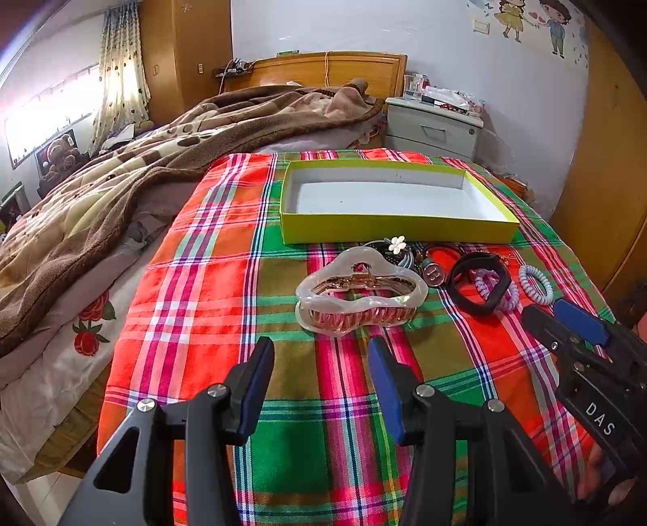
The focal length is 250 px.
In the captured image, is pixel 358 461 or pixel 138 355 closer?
pixel 358 461

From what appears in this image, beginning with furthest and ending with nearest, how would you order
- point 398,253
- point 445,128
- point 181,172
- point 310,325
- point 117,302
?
point 445,128, point 181,172, point 117,302, point 398,253, point 310,325

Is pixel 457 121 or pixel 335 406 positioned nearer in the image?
pixel 335 406

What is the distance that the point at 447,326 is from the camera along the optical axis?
6.69 inches

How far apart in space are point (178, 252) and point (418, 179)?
1.109 ft

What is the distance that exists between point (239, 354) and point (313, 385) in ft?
0.179

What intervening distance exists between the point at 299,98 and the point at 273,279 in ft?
3.712

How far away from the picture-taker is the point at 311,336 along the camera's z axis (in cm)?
16.9

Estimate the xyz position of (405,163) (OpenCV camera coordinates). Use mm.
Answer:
(126, -169, 323)

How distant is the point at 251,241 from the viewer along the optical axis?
239mm

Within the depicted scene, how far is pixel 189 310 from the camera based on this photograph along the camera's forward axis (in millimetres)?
180

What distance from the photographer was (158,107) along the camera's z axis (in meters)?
1.475

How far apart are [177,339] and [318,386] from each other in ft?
0.359

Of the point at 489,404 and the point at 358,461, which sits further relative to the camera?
the point at 358,461

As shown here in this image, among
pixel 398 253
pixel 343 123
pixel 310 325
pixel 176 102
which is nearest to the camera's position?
pixel 310 325

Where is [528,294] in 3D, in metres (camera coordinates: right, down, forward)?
(0.214, 0.016, 0.188)

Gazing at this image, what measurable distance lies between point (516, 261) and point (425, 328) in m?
0.171

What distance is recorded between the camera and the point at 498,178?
0.906 m

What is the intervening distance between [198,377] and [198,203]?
0.243m

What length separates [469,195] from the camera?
321mm

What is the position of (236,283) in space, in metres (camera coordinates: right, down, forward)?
(-0.070, 0.004, 0.199)

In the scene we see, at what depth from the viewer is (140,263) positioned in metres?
0.384

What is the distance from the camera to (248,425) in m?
0.069
